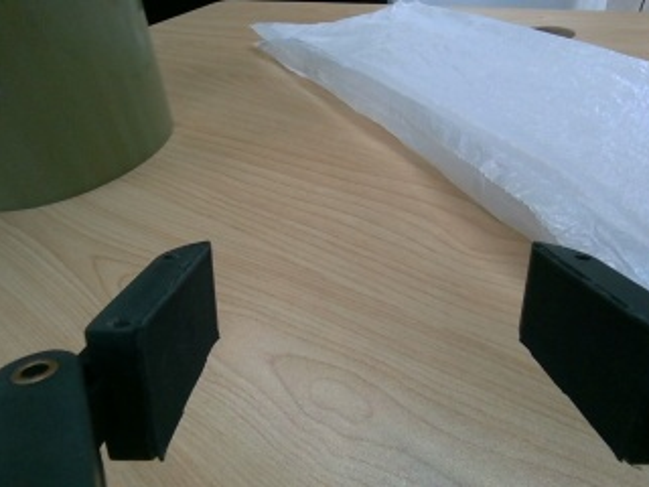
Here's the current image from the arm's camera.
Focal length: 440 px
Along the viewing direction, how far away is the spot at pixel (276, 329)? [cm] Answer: roughly 18.3 centimeters
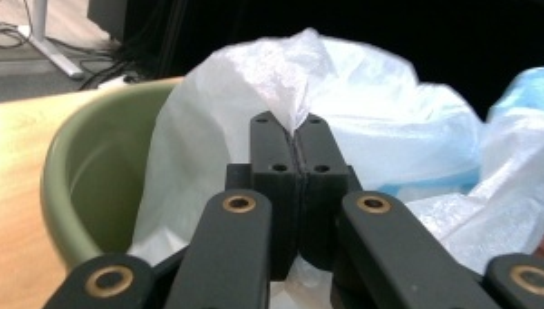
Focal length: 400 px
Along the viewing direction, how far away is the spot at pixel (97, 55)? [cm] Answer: roughly 206.5 centimeters
